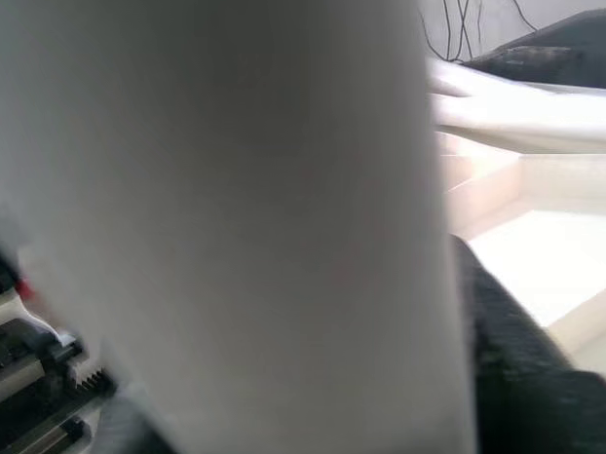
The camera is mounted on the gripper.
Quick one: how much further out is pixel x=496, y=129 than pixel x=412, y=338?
The depth of pixel x=496, y=129 minus the depth of pixel x=412, y=338 comes out to 10.7 inches.
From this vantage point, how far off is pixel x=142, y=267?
Pixel x=142, y=267 is at a depth of 2.0 inches.
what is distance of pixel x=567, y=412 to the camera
From the viewpoint of this photo, pixel x=567, y=412 is 2.3 inches away.
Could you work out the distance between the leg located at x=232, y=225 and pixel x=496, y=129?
Taking depth into account, the leg located at x=232, y=225 and pixel x=496, y=129 are 13.4 inches apart.
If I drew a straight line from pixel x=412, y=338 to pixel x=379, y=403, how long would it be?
A string stretched from pixel x=412, y=338 to pixel x=379, y=403 would measure 0.5 inches.
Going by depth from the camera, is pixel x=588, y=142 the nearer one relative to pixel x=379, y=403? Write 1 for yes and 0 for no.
0
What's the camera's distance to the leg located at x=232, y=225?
Seen from the camera, the leg located at x=232, y=225 lies at a depth of 1.9 inches.
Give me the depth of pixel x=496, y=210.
Pixel x=496, y=210 sits 10.9 inches from the camera.
